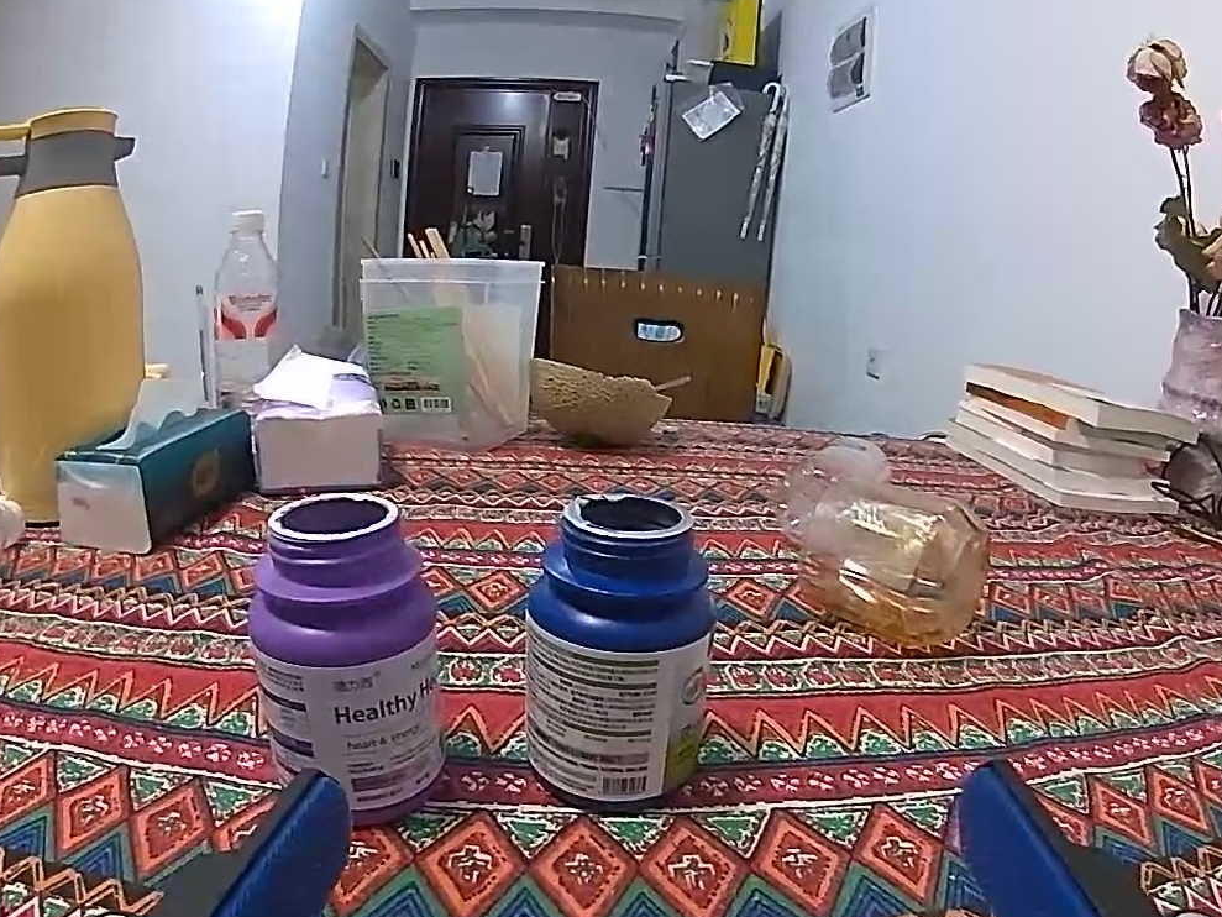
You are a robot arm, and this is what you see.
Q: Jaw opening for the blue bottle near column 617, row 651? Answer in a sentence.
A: The physical width of the blue bottle near column 617, row 651 comes out to 5.8 centimeters.
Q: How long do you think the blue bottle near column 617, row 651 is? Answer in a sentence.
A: The longest side of the blue bottle near column 617, row 651 is approximately 10.6 centimeters.
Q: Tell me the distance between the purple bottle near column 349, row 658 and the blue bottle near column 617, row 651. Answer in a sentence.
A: Between the purple bottle near column 349, row 658 and the blue bottle near column 617, row 651, the distance is 8.0 centimeters.
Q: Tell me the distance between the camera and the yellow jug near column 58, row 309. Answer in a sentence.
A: From the viewpoint of this photo, the yellow jug near column 58, row 309 is 39.2 centimeters away.
